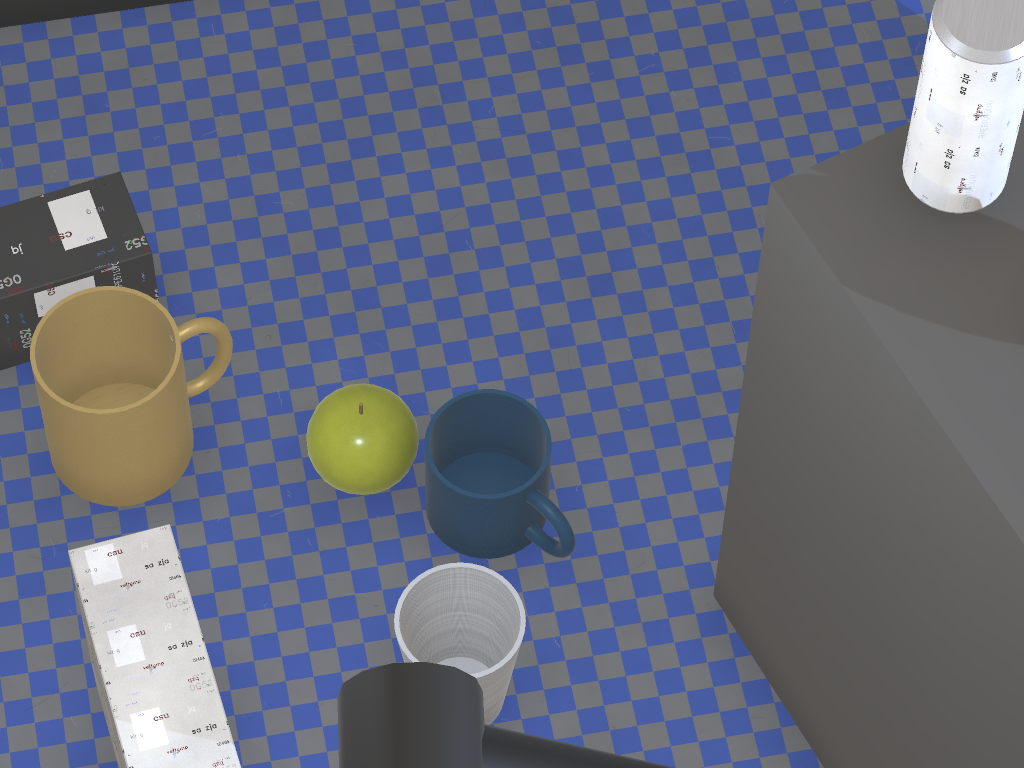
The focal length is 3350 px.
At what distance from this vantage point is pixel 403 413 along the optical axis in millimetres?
2090

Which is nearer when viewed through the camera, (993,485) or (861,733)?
(993,485)

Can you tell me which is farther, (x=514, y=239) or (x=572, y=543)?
(x=514, y=239)

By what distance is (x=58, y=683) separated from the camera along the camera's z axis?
2.051 metres

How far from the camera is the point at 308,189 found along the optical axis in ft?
7.360

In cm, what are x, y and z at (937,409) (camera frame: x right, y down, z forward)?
(20.8, 1.2, 163.5)

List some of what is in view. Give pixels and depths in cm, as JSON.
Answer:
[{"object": "can", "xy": [967, 104], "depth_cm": 161.3}, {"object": "mug", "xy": [116, 370], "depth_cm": 214.4}]

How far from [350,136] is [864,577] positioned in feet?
1.978

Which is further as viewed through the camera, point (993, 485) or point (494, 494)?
point (494, 494)

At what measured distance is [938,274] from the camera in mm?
1676

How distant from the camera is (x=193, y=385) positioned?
83.71 inches

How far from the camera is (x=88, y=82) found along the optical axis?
2.287m

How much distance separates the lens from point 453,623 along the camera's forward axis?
2030mm

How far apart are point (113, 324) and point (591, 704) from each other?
382 millimetres

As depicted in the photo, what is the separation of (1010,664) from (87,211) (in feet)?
2.413

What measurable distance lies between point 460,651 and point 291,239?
33.0 centimetres

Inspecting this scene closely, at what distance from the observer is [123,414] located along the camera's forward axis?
2.023m

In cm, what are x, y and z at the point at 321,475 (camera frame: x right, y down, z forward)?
(-11.9, 5.7, 209.6)
